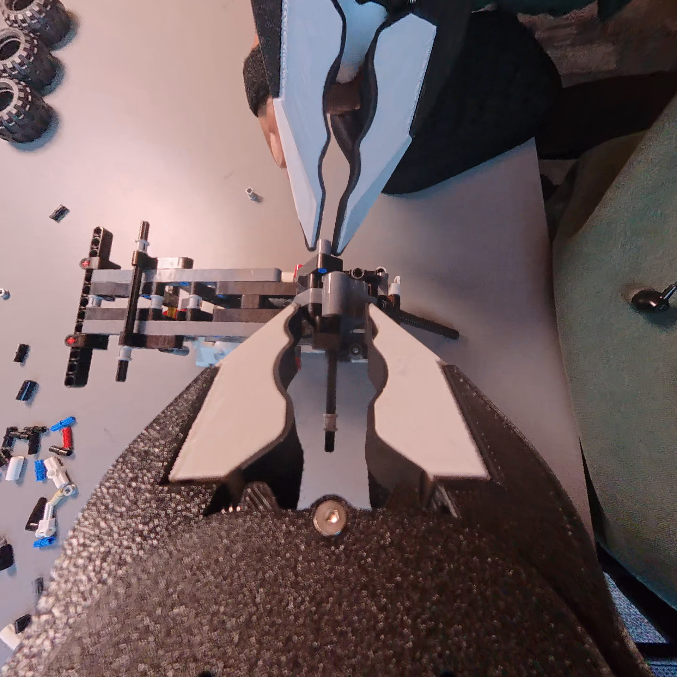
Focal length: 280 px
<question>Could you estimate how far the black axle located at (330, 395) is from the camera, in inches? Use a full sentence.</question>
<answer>The distance from the camera to the black axle located at (330, 395) is 5.5in.</answer>
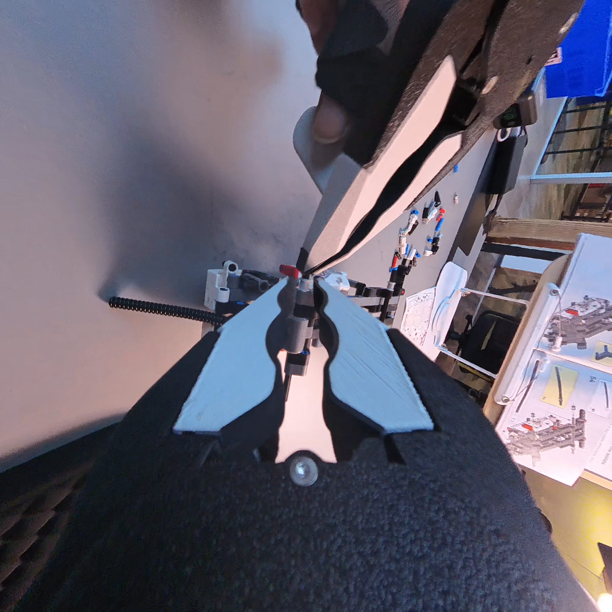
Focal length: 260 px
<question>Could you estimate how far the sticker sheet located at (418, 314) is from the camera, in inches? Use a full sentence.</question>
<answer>The distance from the camera to the sticker sheet located at (418, 314) is 19.1in.</answer>
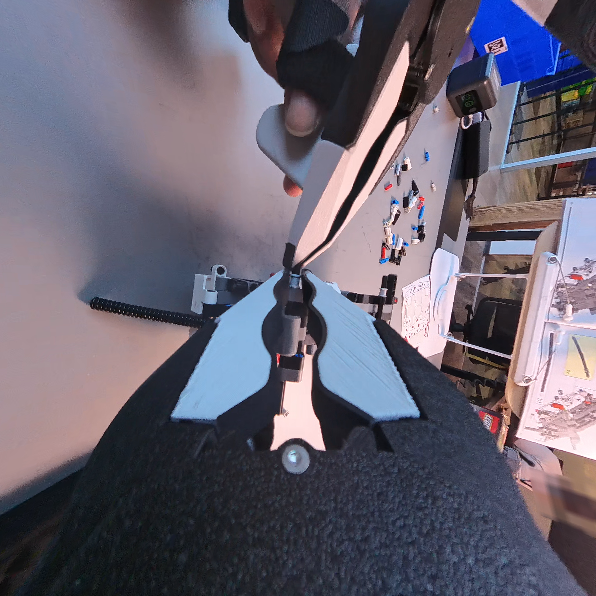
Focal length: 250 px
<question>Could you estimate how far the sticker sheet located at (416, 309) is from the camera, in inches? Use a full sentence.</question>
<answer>The distance from the camera to the sticker sheet located at (416, 309) is 18.1in.</answer>
